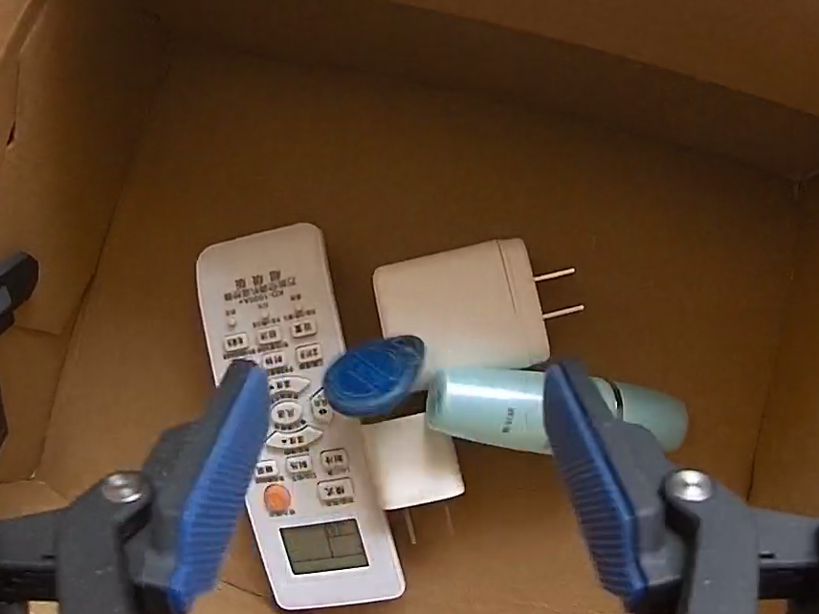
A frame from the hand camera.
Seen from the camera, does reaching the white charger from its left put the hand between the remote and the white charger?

Yes.

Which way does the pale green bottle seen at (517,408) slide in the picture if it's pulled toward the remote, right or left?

Left.

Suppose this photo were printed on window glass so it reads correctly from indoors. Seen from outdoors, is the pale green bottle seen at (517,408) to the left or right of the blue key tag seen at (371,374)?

Left.

